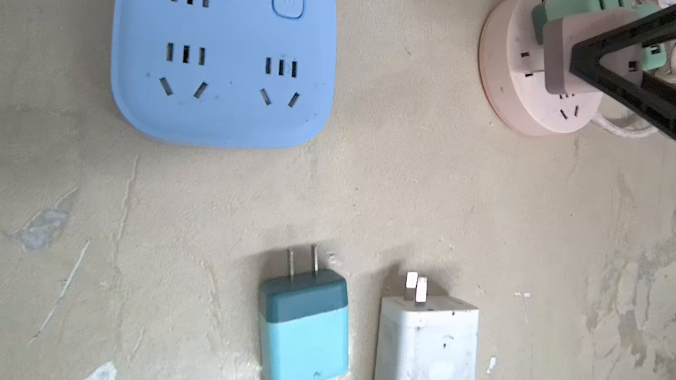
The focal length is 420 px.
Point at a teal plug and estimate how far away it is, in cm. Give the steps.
Location: (302, 301)
Edge pixels: (259, 321), (347, 318)
Size in the image = √((347 − 259)² + (321 − 318)²) = 88 px
Physical size ≈ 4.2 cm
Depth = focal length × physical size ÷ size in the image = 420 × 4.2 ÷ 88 = 20.0 cm
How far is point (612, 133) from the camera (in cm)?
35.5
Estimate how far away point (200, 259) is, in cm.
20.7
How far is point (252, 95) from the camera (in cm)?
18.8
